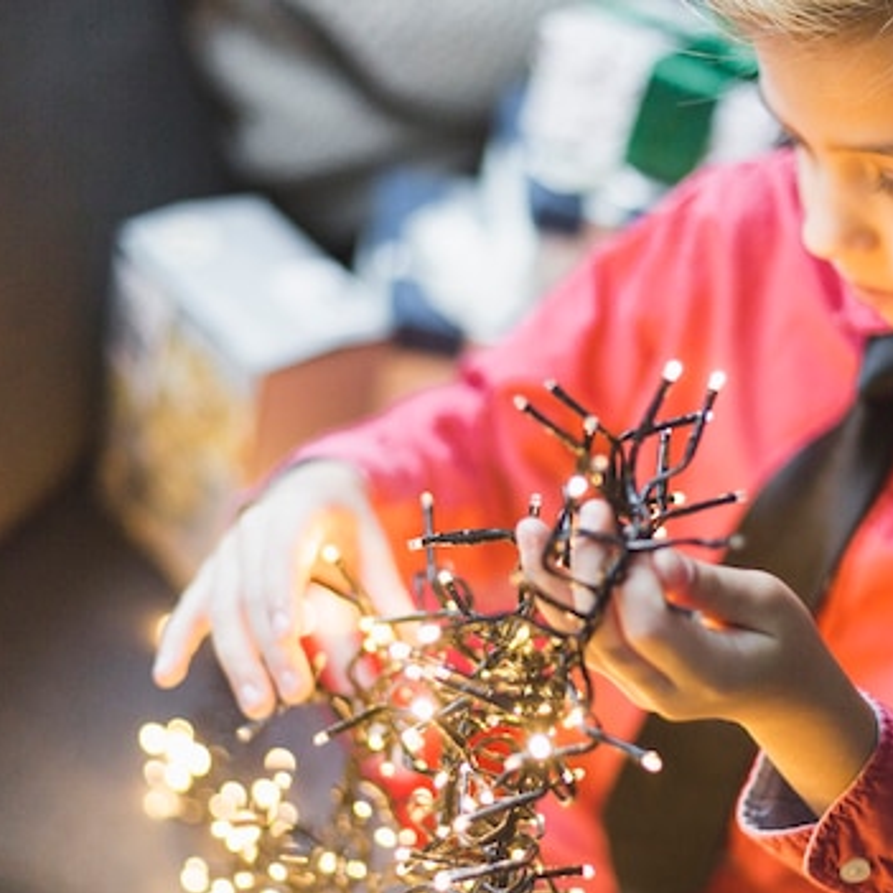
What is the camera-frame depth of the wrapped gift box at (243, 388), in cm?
116.8
